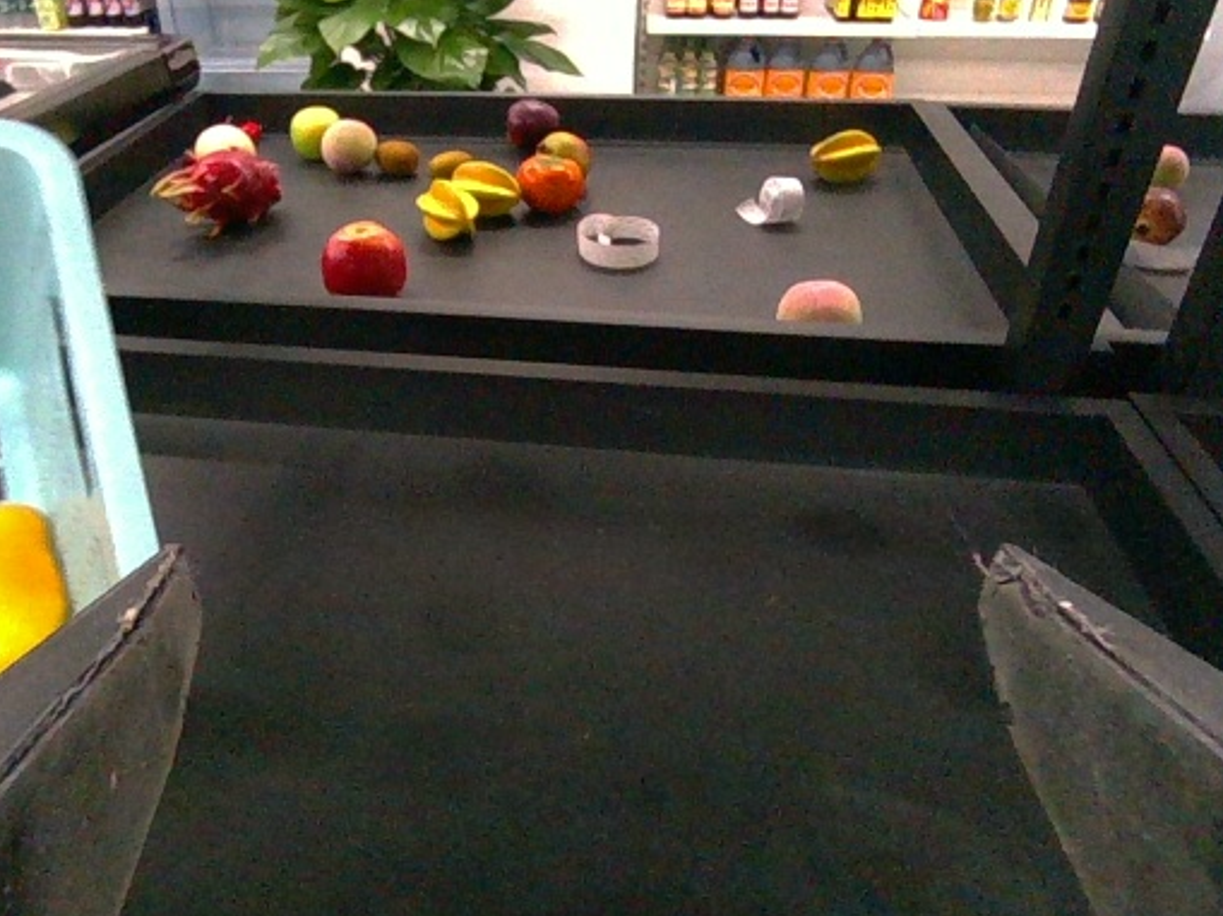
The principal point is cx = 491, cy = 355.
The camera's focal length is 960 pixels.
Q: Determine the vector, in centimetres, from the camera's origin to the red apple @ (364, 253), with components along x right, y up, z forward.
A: (-14.1, 11.2, 105.2)
